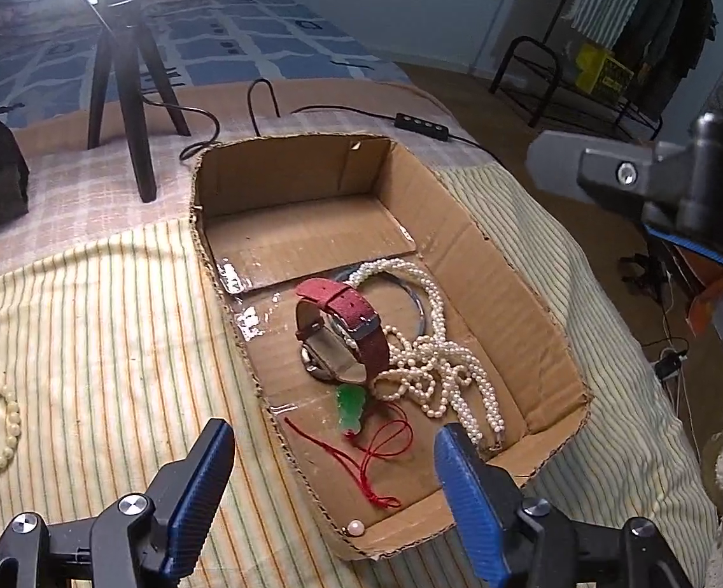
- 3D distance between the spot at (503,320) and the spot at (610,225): 131.7cm
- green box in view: 0
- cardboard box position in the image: (533,302)
